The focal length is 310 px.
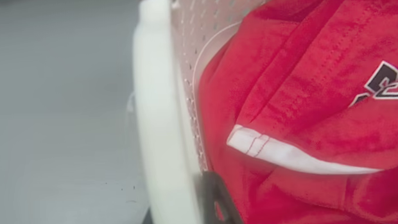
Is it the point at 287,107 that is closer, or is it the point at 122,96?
the point at 287,107

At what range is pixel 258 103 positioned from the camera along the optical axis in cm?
17.8

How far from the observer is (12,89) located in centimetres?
23.7

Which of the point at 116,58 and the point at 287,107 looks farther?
the point at 116,58

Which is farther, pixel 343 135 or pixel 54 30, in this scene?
pixel 54 30

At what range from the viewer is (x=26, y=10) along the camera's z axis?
245 millimetres

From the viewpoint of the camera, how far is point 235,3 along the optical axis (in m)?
0.193

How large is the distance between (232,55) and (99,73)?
0.343ft

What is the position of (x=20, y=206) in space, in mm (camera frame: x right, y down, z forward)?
(-133, 70, 227)

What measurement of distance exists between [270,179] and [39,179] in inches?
6.66

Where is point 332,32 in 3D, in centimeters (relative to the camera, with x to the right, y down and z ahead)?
(7.1, -4.1, 17.3)

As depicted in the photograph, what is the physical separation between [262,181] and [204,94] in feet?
0.205

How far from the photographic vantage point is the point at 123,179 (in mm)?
236

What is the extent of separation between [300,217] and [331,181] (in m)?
0.027

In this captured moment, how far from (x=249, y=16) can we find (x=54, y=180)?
17.9 cm

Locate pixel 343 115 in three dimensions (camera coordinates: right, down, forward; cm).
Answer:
(7.5, 0.2, 16.6)

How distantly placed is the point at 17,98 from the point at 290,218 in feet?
0.688

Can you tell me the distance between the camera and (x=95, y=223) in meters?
0.230

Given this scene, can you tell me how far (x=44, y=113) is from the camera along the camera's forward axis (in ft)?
0.777

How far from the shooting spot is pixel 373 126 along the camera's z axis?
0.522 feet

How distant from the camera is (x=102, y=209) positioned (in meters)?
0.232
